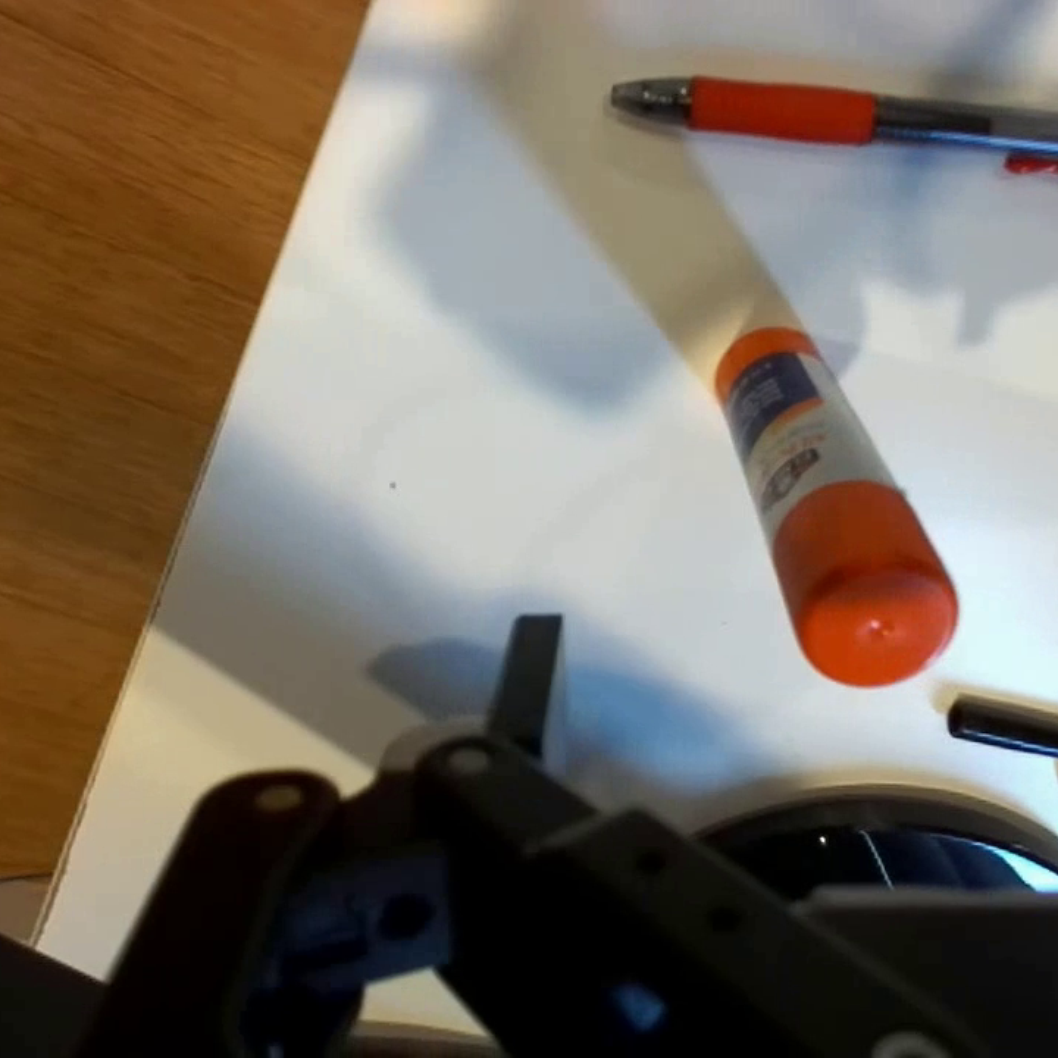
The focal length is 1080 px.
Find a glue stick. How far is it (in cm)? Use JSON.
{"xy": [867, 589], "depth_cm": 16.4}
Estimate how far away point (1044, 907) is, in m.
0.096
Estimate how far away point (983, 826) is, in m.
0.348
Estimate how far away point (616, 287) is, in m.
0.255
